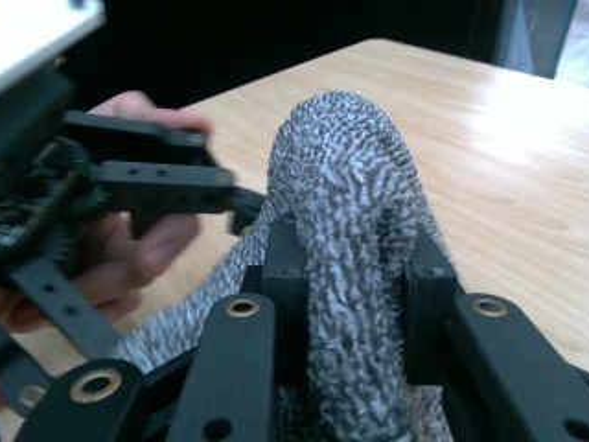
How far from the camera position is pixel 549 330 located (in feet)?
0.720

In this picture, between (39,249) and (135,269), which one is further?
(135,269)

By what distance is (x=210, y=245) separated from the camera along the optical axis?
0.308 meters

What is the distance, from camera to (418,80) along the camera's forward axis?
49.9 centimetres

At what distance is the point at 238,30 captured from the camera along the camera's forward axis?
1055mm

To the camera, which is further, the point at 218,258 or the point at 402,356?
the point at 218,258

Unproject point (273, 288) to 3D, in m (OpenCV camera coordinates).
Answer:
(-0.004, 0.013, 0.075)

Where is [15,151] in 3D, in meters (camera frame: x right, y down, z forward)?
(-0.076, -0.019, 0.112)

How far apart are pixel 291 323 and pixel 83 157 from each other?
0.355ft

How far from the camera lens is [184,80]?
1.011 meters

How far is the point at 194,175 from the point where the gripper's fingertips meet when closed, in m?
0.075

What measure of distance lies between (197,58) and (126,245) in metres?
0.937

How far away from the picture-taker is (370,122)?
10.2 cm

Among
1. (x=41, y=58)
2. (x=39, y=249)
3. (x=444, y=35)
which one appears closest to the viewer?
(x=41, y=58)

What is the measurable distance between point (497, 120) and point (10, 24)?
41.6cm

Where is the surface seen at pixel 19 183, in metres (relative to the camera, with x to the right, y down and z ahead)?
(-0.088, -0.012, 0.130)

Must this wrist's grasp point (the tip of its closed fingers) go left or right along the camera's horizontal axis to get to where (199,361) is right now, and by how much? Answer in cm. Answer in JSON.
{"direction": "left", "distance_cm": 2.7}

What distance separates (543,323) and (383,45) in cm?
51.1

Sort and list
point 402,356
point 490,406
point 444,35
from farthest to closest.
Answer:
point 444,35
point 402,356
point 490,406

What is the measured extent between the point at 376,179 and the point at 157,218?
4.46 inches

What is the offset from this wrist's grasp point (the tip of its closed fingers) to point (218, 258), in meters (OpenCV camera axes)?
(-0.069, 0.021, 0.183)

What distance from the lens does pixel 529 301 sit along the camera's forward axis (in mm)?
236

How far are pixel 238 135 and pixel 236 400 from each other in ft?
1.335

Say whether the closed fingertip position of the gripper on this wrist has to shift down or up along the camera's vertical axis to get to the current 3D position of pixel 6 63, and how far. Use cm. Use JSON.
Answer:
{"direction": "up", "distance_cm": 4.3}

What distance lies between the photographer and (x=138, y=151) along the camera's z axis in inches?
6.54

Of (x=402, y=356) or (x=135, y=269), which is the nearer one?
(x=402, y=356)

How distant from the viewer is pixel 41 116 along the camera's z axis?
112 millimetres
